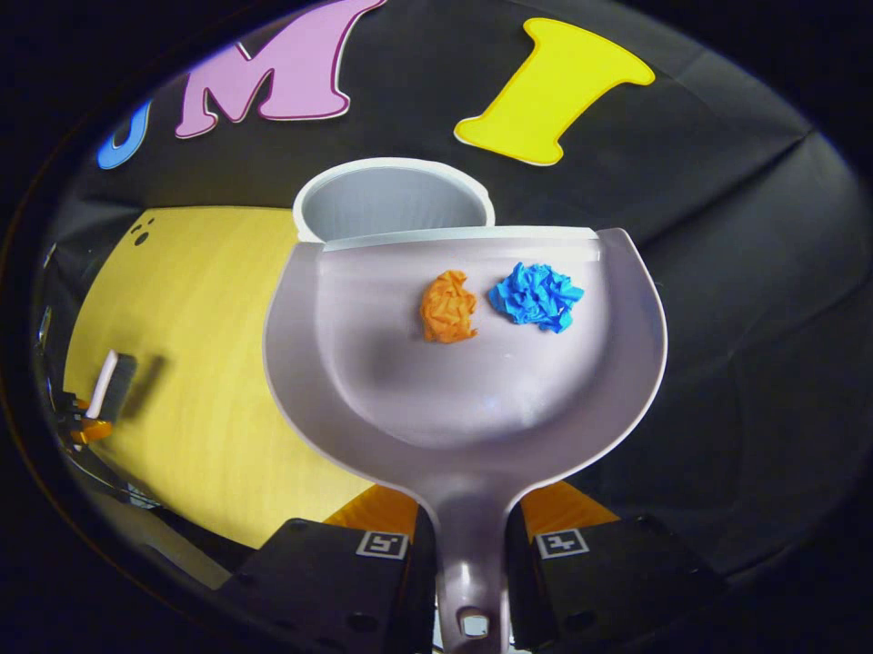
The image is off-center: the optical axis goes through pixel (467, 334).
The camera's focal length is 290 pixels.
[request] Write the position of the pale dustpan relative to the camera as x, y, z, in inches, using the axes x right, y down, z forward.
[reply] (-1.7, 0.8, 6.6)
